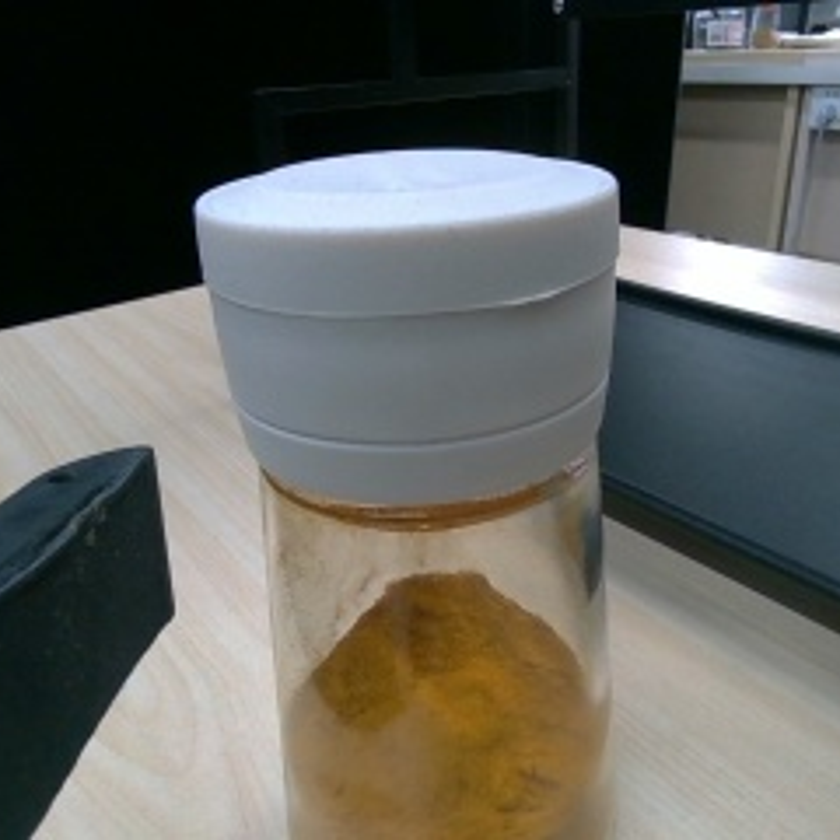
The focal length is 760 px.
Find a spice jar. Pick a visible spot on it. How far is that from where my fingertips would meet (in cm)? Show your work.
Where the fingertips would meet: pixel (521, 464), depth ≈ 11.2 cm
Spice jar: pixel (414, 267), depth ≈ 8.5 cm
Forward = object depth - fingertip depth = 8.5 - 11.2 = -2.7 cm
Right of the fingertips ≈ -1.4 cm
Down from the fingertips ≈ -2.4 cm
Straight-line distance = √(forward² + right² + down²) = √((-2.7)² + (-1.4)² + (-2.4)²) = 3.9 cm
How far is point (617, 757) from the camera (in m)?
0.17
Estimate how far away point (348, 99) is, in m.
0.37
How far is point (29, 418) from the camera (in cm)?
37.6
